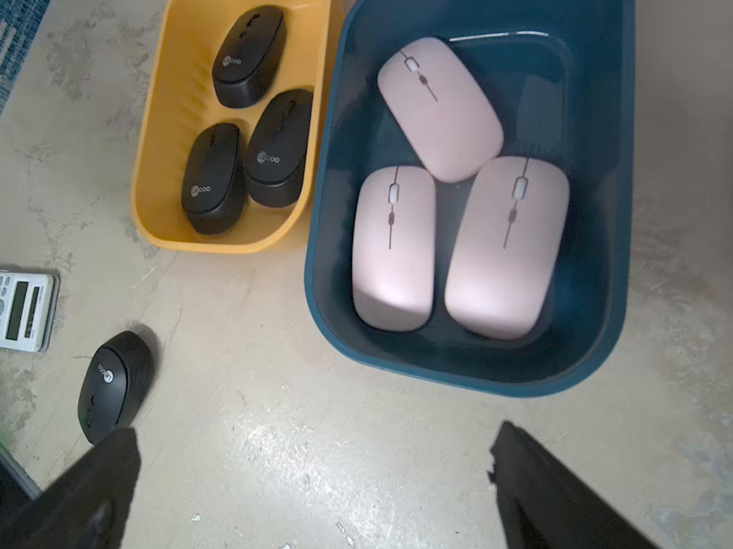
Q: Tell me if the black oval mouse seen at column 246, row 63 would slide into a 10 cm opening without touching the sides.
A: Yes.
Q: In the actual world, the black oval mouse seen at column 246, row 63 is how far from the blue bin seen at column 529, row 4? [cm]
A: Approximately 22.2 cm.
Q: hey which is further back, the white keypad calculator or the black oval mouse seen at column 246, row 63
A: The white keypad calculator.
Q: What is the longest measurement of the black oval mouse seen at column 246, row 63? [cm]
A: Approximately 9.4 cm.
